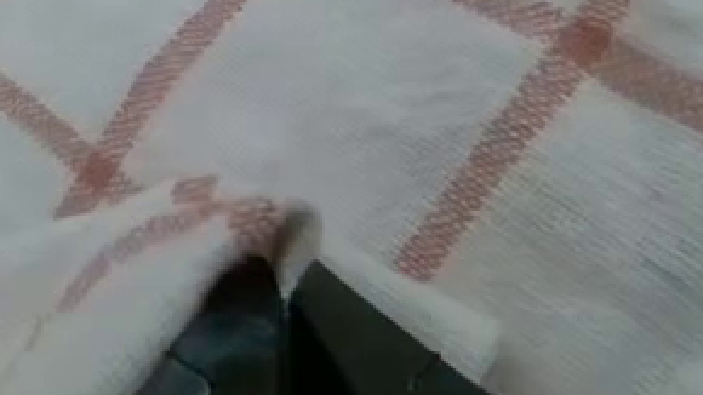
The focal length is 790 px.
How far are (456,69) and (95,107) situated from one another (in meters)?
0.066

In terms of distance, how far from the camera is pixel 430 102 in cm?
13.1

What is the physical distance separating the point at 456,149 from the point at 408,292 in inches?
0.94

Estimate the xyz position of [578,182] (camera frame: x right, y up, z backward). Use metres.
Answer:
(0.033, 0.002, -0.124)

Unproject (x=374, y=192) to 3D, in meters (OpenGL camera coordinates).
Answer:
(0.003, 0.001, -0.130)

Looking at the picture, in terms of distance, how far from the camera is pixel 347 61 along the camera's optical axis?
0.136 metres

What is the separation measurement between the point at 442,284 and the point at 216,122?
0.157 ft

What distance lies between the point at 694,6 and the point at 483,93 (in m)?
0.032

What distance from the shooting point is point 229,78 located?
0.140 meters

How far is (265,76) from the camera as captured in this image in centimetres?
13.9

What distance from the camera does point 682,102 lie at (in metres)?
0.125

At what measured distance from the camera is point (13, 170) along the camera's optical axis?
14.3 centimetres

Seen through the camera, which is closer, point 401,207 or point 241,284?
point 241,284

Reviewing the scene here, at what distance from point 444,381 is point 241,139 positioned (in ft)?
0.240

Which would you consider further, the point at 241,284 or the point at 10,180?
the point at 10,180

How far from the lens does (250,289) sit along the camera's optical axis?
0.307ft

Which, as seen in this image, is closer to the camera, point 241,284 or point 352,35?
point 241,284

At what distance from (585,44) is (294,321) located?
0.068 m

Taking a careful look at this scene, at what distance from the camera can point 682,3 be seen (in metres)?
0.127

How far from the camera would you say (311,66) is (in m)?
0.137

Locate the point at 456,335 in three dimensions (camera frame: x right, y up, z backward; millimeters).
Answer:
(15, -20, -120)
